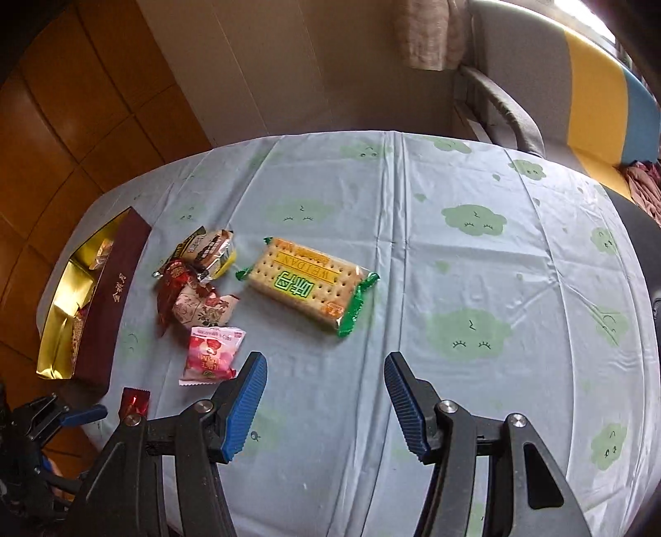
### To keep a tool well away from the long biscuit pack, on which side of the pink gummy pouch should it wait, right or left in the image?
Left.

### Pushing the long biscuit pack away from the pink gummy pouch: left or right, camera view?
Right.

